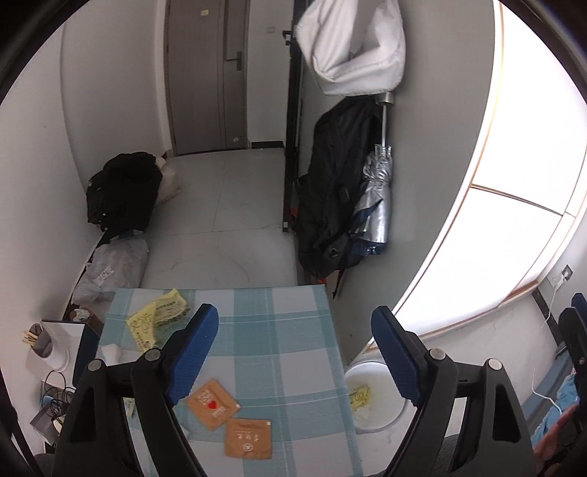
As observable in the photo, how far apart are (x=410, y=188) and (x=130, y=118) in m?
1.944

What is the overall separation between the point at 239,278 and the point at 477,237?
892 millimetres

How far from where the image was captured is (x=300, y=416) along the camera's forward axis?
10.10 inches

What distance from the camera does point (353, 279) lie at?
654 millimetres

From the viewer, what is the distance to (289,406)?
26.8cm

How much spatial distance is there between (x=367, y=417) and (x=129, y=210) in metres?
1.280

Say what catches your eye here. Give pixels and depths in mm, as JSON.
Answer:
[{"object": "white bin", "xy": [382, 422], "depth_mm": 435}, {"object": "checked table", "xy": [279, 330], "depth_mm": 358}]

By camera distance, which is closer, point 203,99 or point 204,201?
point 204,201

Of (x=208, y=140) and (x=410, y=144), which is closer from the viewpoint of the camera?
(x=410, y=144)

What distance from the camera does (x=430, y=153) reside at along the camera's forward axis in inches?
11.33

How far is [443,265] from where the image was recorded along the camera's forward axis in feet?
1.204

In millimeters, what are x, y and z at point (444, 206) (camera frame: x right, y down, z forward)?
(227, -66, 280)

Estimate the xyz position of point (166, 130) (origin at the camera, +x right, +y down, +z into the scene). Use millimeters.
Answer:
(-1350, -1277, 1890)

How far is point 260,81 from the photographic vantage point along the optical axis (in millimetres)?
1750

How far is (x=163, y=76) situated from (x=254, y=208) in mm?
1807

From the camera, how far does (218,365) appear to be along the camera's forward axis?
30.7 centimetres

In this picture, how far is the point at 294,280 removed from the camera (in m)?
0.985

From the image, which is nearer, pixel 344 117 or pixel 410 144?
pixel 410 144
